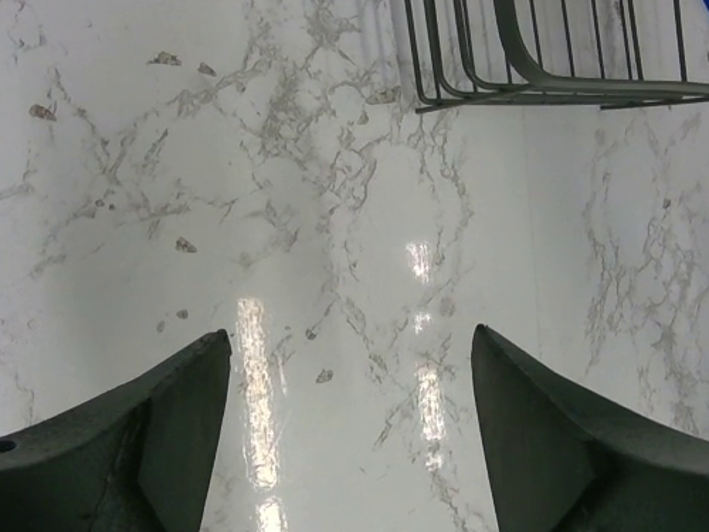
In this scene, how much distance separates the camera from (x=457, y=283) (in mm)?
356

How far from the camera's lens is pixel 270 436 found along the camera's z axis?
295 mm

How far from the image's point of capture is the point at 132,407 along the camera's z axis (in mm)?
91

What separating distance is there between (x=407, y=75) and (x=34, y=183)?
21.4 centimetres

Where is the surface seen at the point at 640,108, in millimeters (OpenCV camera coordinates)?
(232, -128, 449)

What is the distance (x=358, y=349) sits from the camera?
321mm

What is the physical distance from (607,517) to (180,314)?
0.773ft

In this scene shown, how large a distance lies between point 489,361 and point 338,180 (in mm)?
205

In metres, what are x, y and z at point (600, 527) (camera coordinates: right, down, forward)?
(0.032, 0.034, 0.071)

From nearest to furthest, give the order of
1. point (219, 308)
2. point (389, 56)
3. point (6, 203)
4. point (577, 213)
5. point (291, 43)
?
point (6, 203) < point (219, 308) < point (291, 43) < point (389, 56) < point (577, 213)

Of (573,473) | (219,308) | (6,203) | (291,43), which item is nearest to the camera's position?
(573,473)

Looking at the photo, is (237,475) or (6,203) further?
(237,475)

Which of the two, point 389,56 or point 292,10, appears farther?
point 389,56

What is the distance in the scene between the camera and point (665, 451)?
0.228 feet

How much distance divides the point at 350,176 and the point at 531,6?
0.20 metres

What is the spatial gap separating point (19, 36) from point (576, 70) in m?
0.36

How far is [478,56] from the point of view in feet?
1.21

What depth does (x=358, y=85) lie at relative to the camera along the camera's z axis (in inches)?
12.74

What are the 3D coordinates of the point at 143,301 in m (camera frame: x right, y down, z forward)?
(-0.101, 0.017, 0.265)

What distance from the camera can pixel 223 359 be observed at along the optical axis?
0.14 metres

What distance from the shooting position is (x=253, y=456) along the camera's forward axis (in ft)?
0.95

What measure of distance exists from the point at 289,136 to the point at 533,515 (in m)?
0.24

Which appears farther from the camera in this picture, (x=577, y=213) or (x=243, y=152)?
(x=577, y=213)
